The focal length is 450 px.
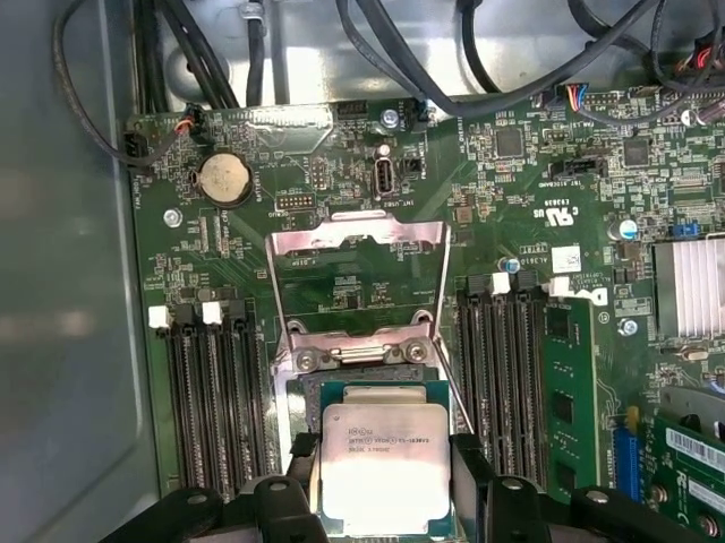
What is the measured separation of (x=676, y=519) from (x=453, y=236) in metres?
0.14

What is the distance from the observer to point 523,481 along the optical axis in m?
0.11

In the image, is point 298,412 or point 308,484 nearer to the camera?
point 308,484

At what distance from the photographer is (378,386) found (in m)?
0.16

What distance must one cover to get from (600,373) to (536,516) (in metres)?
0.13

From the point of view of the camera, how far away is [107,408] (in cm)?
16.0

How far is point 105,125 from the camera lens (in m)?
0.17

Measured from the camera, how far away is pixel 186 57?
19.6cm

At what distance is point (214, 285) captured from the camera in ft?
0.62

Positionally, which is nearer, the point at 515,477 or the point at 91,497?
the point at 515,477

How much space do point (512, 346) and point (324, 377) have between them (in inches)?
3.23

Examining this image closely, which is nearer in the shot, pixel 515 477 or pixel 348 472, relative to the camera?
pixel 515 477

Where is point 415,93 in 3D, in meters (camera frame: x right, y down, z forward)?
(0.020, -0.065, 0.160)

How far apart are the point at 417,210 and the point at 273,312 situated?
7.6 centimetres

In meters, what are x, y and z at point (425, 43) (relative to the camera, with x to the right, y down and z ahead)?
(0.030, -0.108, 0.206)

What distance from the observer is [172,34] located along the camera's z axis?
7.91 inches

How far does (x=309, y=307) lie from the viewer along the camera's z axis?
0.632 feet

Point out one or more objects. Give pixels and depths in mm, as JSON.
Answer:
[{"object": "cpu cover", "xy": [350, 233], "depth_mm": 191}]
